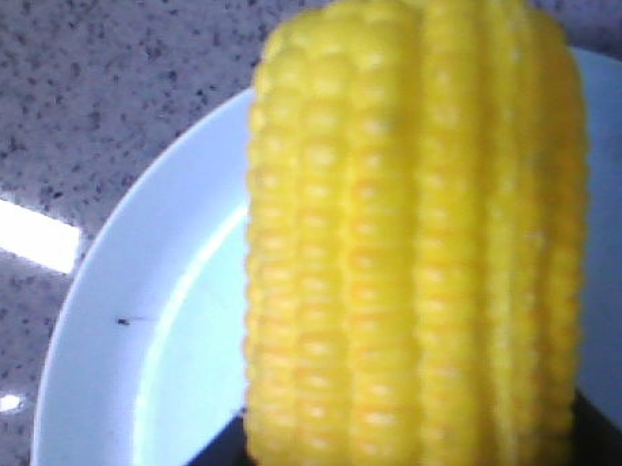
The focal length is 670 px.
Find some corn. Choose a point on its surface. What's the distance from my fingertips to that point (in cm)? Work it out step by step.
Where the fingertips would meet: at (418, 438), depth ~ 11.7 cm
Corn: at (420, 144), depth ~ 8.6 cm
Ahead = object depth - fingertip depth = 8.6 - 11.7 = -3.1 cm
Right of the fingertips ~ -0.1 cm
Down from the fingertips ~ -4.6 cm
Total distance = sqrt(ahead**2 + right**2 + down**2) = sqrt((-3.1)**2 + (-0.1)**2 + (-4.6)**2) = 5.5 cm
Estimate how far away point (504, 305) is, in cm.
8.7
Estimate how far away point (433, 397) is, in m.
0.085
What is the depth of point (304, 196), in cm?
9.0
